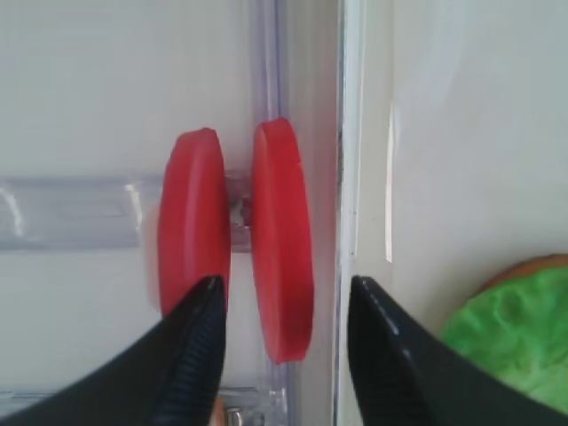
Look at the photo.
(1) the depth at the spot at pixel 310,201 in mm? A rough figure will do.
Solution: Depth: 195 millimeters.
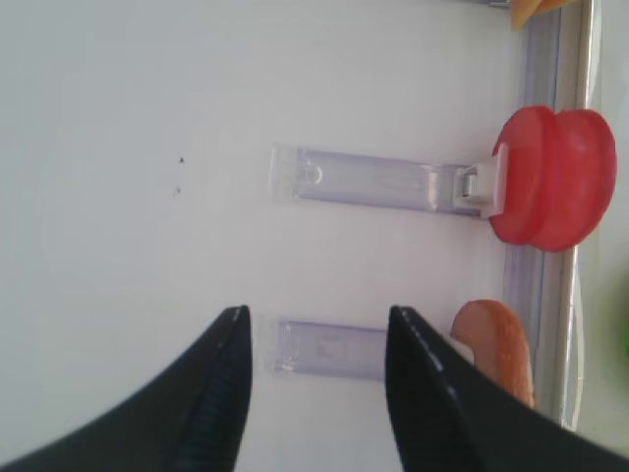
(2) the depth at the spot at pixel 231,373 in mm? A rough figure will do.
Solution: Depth: 95 millimeters.
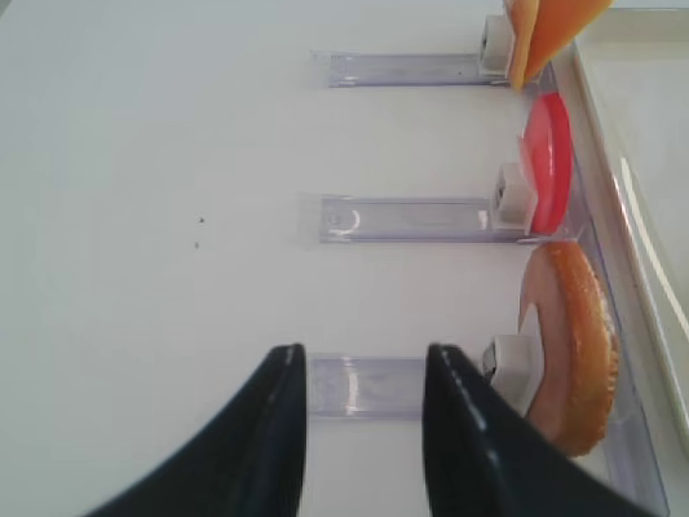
(3) the depth at the spot at pixel 431,106 in mm? A rough figure will do.
Solution: Depth: 463 millimeters.
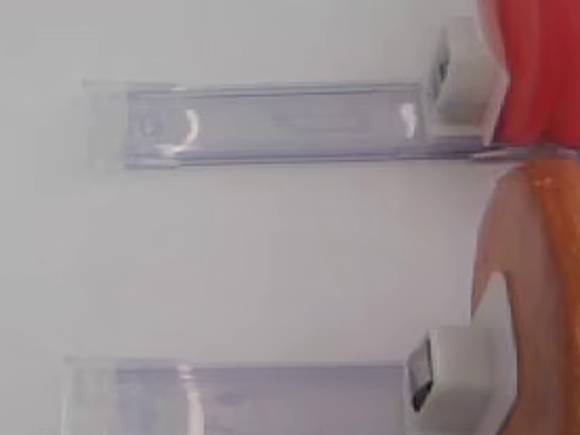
(4) the depth at the spot at pixel 295,398 in mm? A rough figure will do.
Solution: Depth: 325 millimeters.
